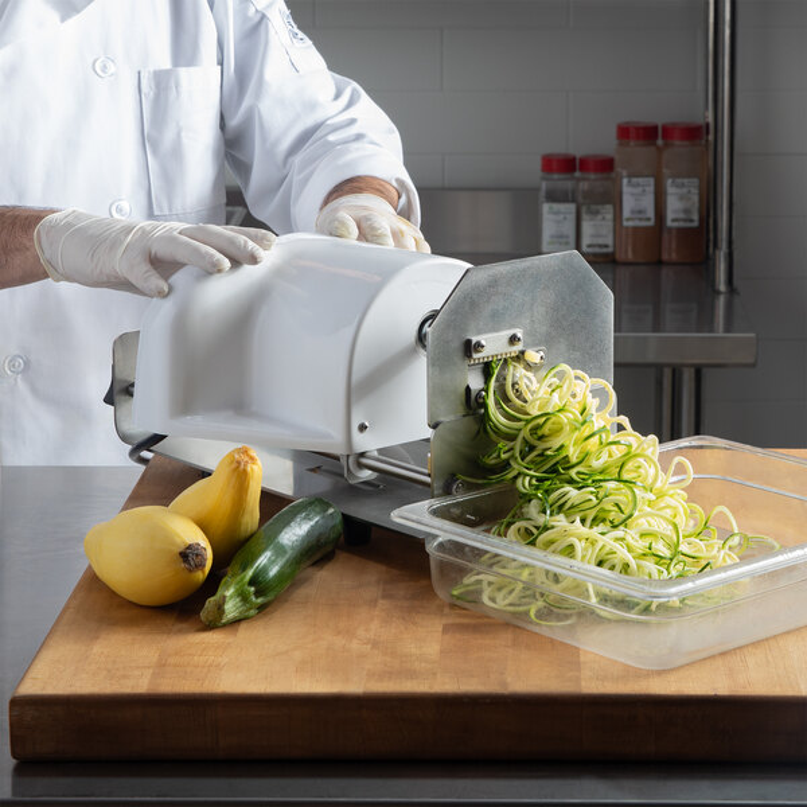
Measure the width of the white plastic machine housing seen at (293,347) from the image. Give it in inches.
Somewhere near 7.4 inches.
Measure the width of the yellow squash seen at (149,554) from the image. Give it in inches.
Somewhere near 3.1 inches.
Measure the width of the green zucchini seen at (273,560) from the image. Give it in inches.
Somewhere near 1.9 inches.
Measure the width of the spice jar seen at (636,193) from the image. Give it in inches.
Somewhere near 2.7 inches.
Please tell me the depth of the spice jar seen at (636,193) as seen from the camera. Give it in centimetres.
Approximately 305.7 centimetres.
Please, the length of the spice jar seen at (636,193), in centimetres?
Around 22.3 centimetres, longest side.
